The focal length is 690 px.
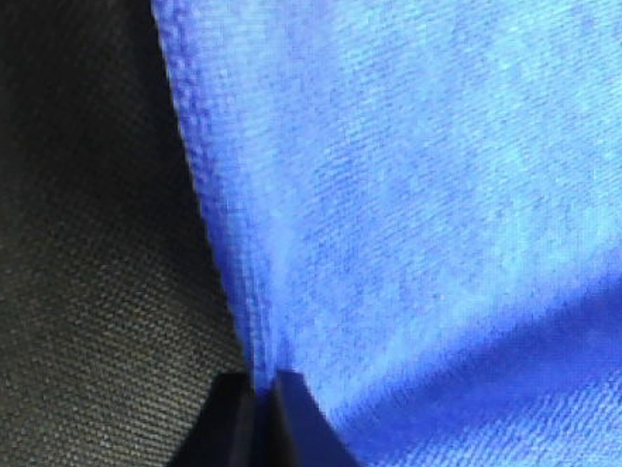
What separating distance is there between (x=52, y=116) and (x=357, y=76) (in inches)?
2.47

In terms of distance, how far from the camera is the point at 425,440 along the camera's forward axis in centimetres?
17.0

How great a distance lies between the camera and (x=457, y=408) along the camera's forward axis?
17.6 cm

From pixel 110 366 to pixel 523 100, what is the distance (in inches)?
4.54

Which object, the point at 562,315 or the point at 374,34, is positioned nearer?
the point at 374,34

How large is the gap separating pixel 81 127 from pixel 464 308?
103 mm

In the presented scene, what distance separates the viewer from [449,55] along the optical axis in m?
0.16

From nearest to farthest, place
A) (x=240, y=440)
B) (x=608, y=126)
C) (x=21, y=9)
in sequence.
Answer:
(x=240, y=440)
(x=21, y=9)
(x=608, y=126)

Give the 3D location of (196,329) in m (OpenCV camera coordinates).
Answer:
(-0.026, 0.022, 0.158)

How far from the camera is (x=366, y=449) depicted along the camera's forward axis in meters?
0.16

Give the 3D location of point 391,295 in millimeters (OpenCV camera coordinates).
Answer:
(19, 15, 164)

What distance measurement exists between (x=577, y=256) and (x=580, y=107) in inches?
1.54

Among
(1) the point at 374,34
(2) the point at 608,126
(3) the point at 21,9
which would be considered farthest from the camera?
(2) the point at 608,126

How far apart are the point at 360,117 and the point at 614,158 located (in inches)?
3.11

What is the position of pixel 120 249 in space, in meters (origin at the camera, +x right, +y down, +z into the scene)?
(-0.039, 0.003, 0.141)

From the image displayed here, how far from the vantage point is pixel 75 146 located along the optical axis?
12.9cm

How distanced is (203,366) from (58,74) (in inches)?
2.93

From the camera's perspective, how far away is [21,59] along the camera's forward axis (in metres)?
0.12

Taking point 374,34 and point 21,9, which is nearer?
point 21,9

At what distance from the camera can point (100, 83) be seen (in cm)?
12.7

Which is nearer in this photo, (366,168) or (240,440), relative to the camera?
(240,440)

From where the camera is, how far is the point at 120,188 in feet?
0.45

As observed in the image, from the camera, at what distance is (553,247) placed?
0.617 feet
